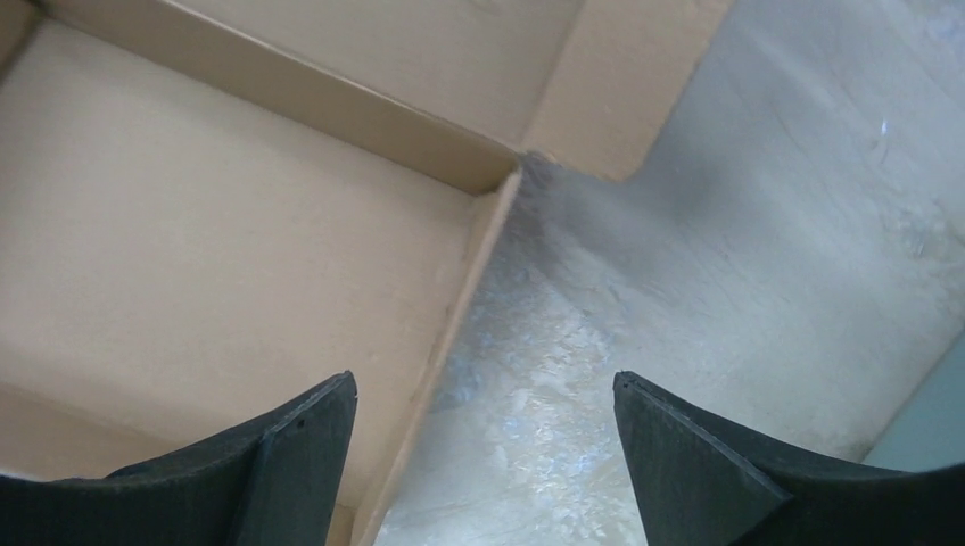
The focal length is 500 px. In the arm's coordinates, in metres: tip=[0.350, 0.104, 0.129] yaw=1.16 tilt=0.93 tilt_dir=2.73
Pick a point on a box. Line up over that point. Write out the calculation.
Box: pixel (246, 245)
Going straight down, the gripper lands at: (487, 354)
Offset right in the picture: about -0.133 m
Offset up in the picture: about 0.060 m
Picture right, in the arm's axes = (cos(yaw), sin(yaw)) = (cos(1.16), sin(1.16)) = (0.399, 0.917)
Picture up, in the arm's axes = (-sin(yaw), cos(yaw)) = (-0.917, 0.399)
Move = offset right * picture right + offset up * picture up = -0.133 * (0.399, 0.917) + 0.060 * (-0.917, 0.399) = (-0.108, -0.098) m
New position = tip + move = (0.350, 0.104) + (-0.108, -0.098) = (0.242, 0.006) m
Length of the move = sqrt((-0.108)^2 + (-0.098)^2) = 0.146 m
Lined up before moving (within 0.02 m)? 0.146 >= 0.02, so no
